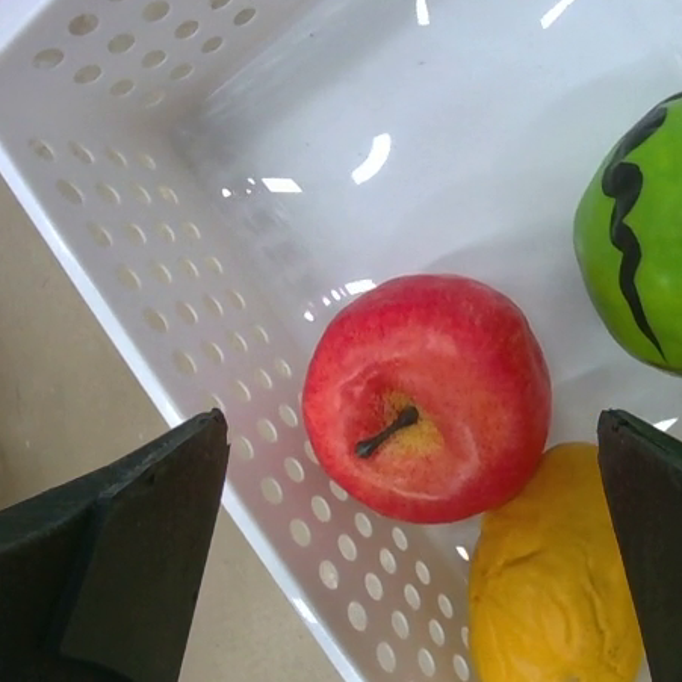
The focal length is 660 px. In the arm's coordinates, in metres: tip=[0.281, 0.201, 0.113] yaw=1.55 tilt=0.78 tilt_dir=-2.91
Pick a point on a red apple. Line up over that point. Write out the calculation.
Red apple: pixel (428, 378)
Going straight down, the gripper lands at: (438, 418)
Gap right in the picture: about -0.002 m
Gap up in the picture: about 0.010 m
Picture right, in the arm's axes = (cos(yaw), sin(yaw)) = (cos(1.55), sin(1.55)) = (0.021, 1.000)
Picture up, in the arm's axes = (-sin(yaw), cos(yaw)) = (-1.000, 0.021)
Move = gap right * picture right + gap up * picture up = -0.002 * (0.021, 1.000) + 0.010 * (-1.000, 0.021) = (-0.010, -0.002) m
New position = tip + move = (0.281, 0.201) + (-0.010, -0.002) = (0.271, 0.199) m
Distance to move = sqrt((-0.010)^2 + (-0.002)^2) = 0.010 m
Lined up to begin with (within 0.02 m)? 0.010 < 0.02, so yes
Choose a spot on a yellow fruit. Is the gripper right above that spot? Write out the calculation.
Yellow fruit: pixel (552, 613)
Going straight down, the gripper lands at: (438, 418)
Gap right in the picture: about 0.031 m
Gap up in the picture: about -0.055 m
Picture right, in the arm's axes = (cos(yaw), sin(yaw)) = (cos(1.55), sin(1.55)) = (0.021, 1.000)
Picture up, in the arm's axes = (-sin(yaw), cos(yaw)) = (-1.000, 0.021)
Move = gap right * picture right + gap up * picture up = 0.031 * (0.021, 1.000) + (-0.055) * (-1.000, 0.021) = (0.056, 0.030) m
New position = tip + move = (0.281, 0.201) + (0.056, 0.030) = (0.337, 0.231) m
Distance to move = sqrt(0.056^2 + 0.030^2) = 0.064 m
Lined up (within 0.02 m)? 0.064 >= 0.02, so no
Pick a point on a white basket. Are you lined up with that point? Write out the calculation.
White basket: pixel (282, 129)
Going straight down, the gripper lands at: (438, 418)
Gap right in the picture: about -0.072 m
Gap up in the picture: about 0.093 m
Picture right, in the arm's axes = (cos(yaw), sin(yaw)) = (cos(1.55), sin(1.55)) = (0.021, 1.000)
Picture up, in the arm's axes = (-sin(yaw), cos(yaw)) = (-1.000, 0.021)
Move = gap right * picture right + gap up * picture up = -0.072 * (0.021, 1.000) + 0.093 * (-1.000, 0.021) = (-0.095, -0.070) m
New position = tip + move = (0.281, 0.201) + (-0.095, -0.070) = (0.186, 0.131) m
Distance to move = sqrt((-0.095)^2 + (-0.070)^2) = 0.118 m
Lined up (within 0.02 m)? 0.118 >= 0.02, so no
